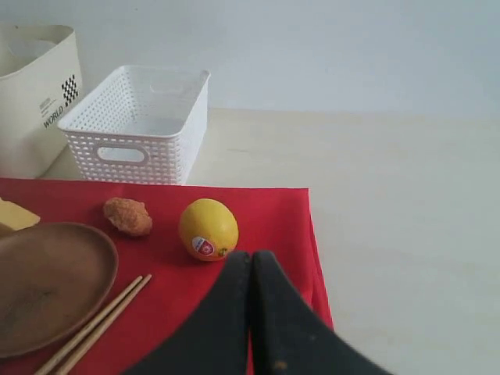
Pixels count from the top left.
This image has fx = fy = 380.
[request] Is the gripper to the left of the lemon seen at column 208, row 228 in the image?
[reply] no
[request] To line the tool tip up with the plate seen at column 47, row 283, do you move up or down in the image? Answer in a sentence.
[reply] Nudge it down.
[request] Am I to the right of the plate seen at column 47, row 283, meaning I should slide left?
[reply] yes
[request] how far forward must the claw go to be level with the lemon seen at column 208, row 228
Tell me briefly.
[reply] Roughly 22.2 cm ahead of the tips.
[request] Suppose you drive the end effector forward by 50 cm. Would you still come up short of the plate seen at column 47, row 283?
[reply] no
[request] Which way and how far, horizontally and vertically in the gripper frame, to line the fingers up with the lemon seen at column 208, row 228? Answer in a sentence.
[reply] The gripper should go 3.6 cm to the left and 10.4 cm down.
